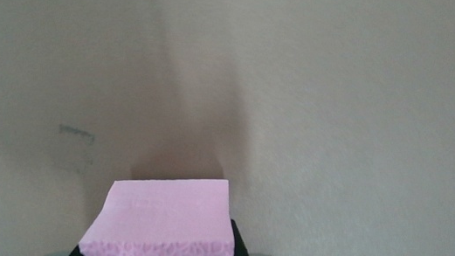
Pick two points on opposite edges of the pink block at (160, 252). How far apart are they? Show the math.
Actual size ≈ 5.5 cm
Edge pixels: (83, 254), (233, 251)
Apparent size = √((233 - 83)² + (254 - 251)²) = 150 px
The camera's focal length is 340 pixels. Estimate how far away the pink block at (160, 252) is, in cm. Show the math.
Distance from the camera = focal length · actual size / apparent size = 340 · 5.5 / 150 = 12.5 cm
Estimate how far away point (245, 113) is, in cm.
17.2
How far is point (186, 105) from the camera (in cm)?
17.4
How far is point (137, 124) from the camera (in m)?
0.177
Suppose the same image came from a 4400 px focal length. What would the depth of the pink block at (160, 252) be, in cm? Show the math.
Distance from the camera = focal length · actual size / apparent size = 4400 · 5.5 / 150 = 161.3 cm
